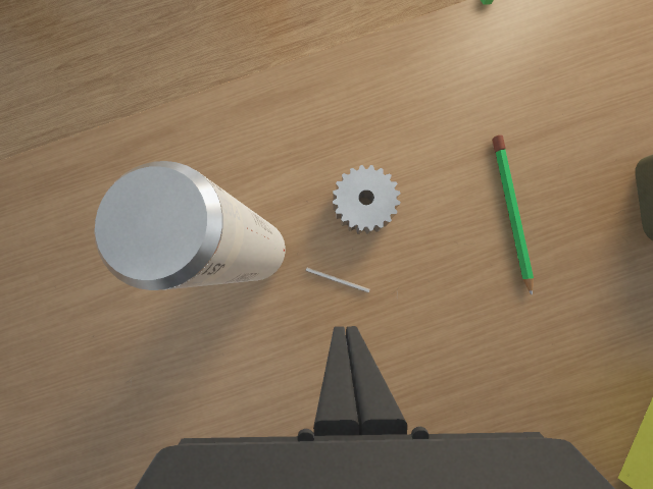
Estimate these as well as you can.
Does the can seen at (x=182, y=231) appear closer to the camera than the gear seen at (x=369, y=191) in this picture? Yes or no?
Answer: yes
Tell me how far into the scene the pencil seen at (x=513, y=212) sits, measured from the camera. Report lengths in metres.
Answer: 0.221
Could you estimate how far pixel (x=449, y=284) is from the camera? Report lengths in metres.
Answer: 0.224
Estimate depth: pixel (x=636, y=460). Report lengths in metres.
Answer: 0.198
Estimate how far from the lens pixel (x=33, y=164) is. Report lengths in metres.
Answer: 0.253
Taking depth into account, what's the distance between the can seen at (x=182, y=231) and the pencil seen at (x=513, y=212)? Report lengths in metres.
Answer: 0.246
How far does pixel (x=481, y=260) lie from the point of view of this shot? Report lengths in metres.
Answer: 0.225
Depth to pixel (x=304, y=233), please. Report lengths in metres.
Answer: 0.234
